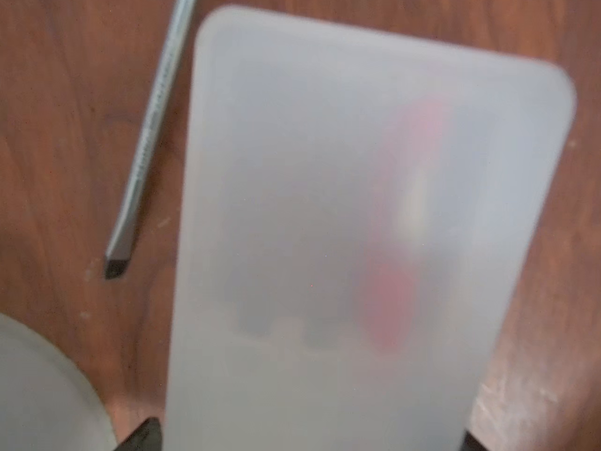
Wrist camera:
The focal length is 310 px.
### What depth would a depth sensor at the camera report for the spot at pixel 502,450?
9.2 centimetres

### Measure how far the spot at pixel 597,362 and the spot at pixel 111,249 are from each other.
14.1 centimetres

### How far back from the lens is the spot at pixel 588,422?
8.8 centimetres

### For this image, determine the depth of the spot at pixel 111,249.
9.3 centimetres

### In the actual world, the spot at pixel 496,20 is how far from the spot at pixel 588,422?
10.5 centimetres

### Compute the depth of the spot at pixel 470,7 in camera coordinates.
7.6 centimetres

